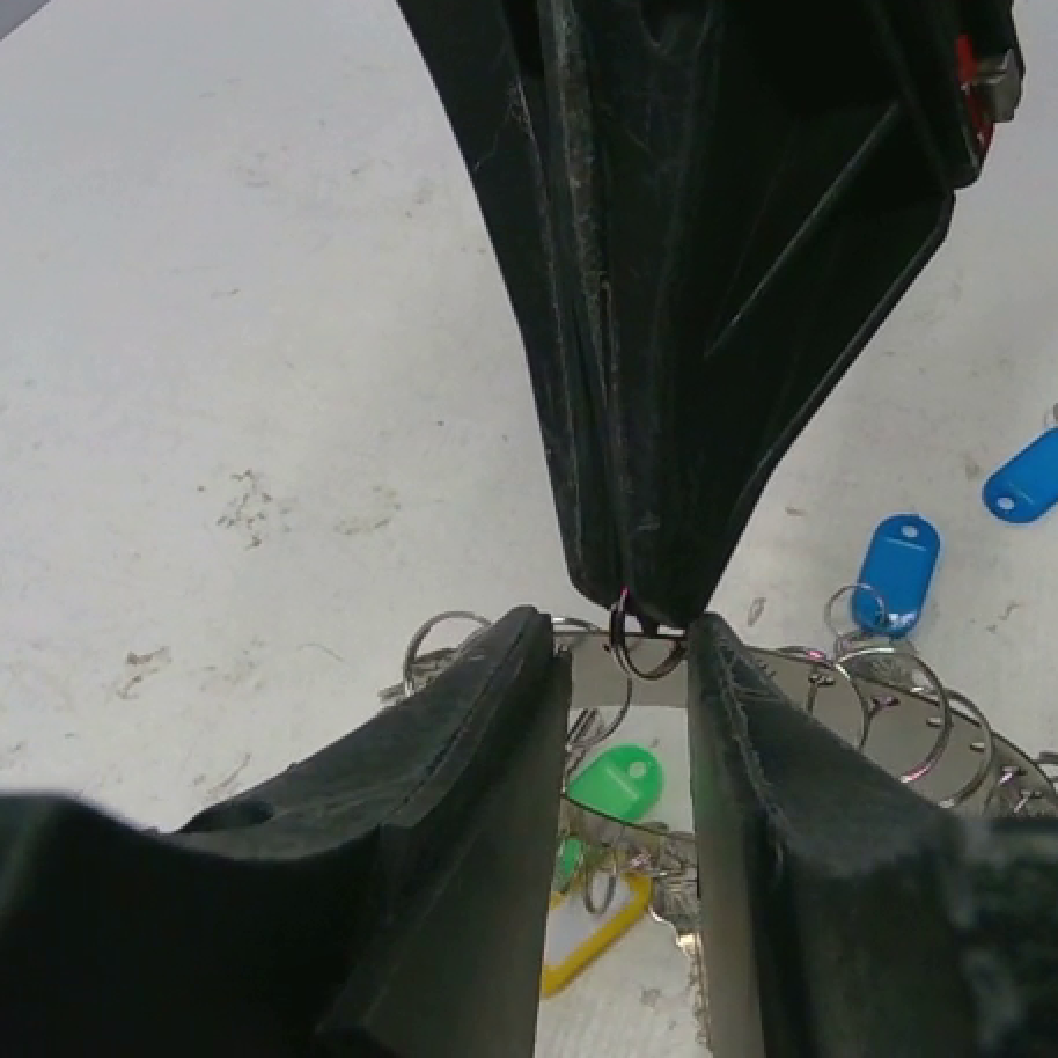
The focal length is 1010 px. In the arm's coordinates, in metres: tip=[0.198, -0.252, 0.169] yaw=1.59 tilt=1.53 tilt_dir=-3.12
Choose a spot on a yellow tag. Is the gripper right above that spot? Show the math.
Yellow tag: at (586, 931)
Spot straight below the gripper: (617, 628)
Gap right in the picture ~ -0.026 m
Gap up in the picture ~ -0.002 m
Picture right, in the arm's axes = (cos(yaw), sin(yaw)) = (cos(1.59), sin(1.59)) = (-0.019, 1.000)
Picture up, in the arm's axes = (-sin(yaw), cos(yaw)) = (-1.000, -0.019)
Move = gap right * picture right + gap up * picture up = -0.026 * (-0.019, 1.000) + (-0.002) * (-1.000, -0.019) = (0.002, -0.026) m
Goal = tip + move = (0.198, -0.252) + (0.002, -0.026) = (0.200, -0.278) m
Distance to move = sqrt(0.002**2 + (-0.026)**2) = 0.026 m
Lined up (within 0.02 m)? 0.026 >= 0.02, so no
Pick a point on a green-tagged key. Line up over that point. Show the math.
Green-tagged key: at (619, 785)
Spot straight below the gripper: (617, 628)
Gap right in the picture ~ -0.017 m
Gap up in the picture ~ 0.038 m (measured in the arm's xy plane; from this camera angle, the point appears below the landing spot)
Picture right, in the arm's axes = (cos(yaw), sin(yaw)) = (cos(1.59), sin(1.59)) = (-0.019, 1.000)
Picture up, in the arm's axes = (-sin(yaw), cos(yaw)) = (-1.000, -0.019)
Move = gap right * picture right + gap up * picture up = -0.017 * (-0.019, 1.000) + 0.038 * (-1.000, -0.019) = (-0.038, -0.018) m
Goal = tip + move = (0.198, -0.252) + (-0.038, -0.018) = (0.160, -0.270) m
Distance to move = sqrt((-0.038)**2 + (-0.018)**2) = 0.042 m
Lined up to begin with (within 0.02 m)? 0.042 >= 0.02, so no
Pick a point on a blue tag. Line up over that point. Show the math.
Blue tag: at (1049, 468)
Spot straight below the gripper: (617, 628)
Gap right in the picture ~ 0.131 m
Gap up in the picture ~ 0.150 m
Picture right, in the arm's axes = (cos(yaw), sin(yaw)) = (cos(1.59), sin(1.59)) = (-0.019, 1.000)
Picture up, in the arm's axes = (-sin(yaw), cos(yaw)) = (-1.000, -0.019)
Move = gap right * picture right + gap up * picture up = 0.131 * (-0.019, 1.000) + 0.150 * (-1.000, -0.019) = (-0.152, 0.128) m
Goal = tip + move = (0.198, -0.252) + (-0.152, 0.128) = (0.046, -0.124) m
Distance to move = sqrt((-0.152)**2 + 0.128**2) = 0.199 m
Lined up to begin with (within 0.02 m)? 0.199 >= 0.02, so no
